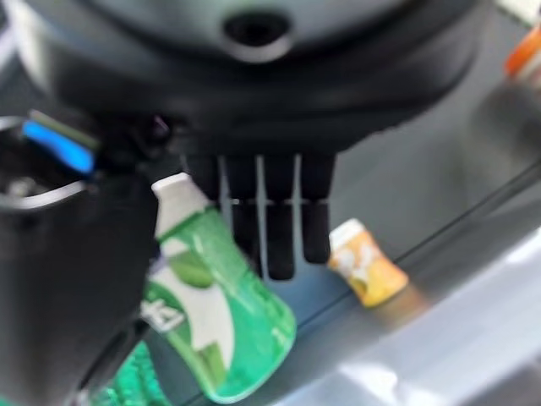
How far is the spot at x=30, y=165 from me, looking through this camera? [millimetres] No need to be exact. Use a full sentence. The spot at x=30, y=165 lies at roughly 63 millimeters from the camera.
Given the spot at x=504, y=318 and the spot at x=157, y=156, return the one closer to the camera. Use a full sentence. In the depth comparison of the spot at x=504, y=318 and the spot at x=157, y=156, the closer one is the spot at x=157, y=156.
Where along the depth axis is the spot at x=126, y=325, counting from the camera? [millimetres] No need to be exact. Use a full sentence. The camera sees the spot at x=126, y=325 at a depth of 86 millimeters.
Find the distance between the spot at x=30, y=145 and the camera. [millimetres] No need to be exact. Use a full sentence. Looking through the camera, the spot at x=30, y=145 is about 63 millimeters away.
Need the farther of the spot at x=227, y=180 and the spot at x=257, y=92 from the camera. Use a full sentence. As for the spot at x=227, y=180 and the spot at x=257, y=92, the farther away is the spot at x=227, y=180.
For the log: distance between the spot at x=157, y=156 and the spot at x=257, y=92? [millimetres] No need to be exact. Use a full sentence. The actual distance between the spot at x=157, y=156 and the spot at x=257, y=92 is close to 40 millimeters.
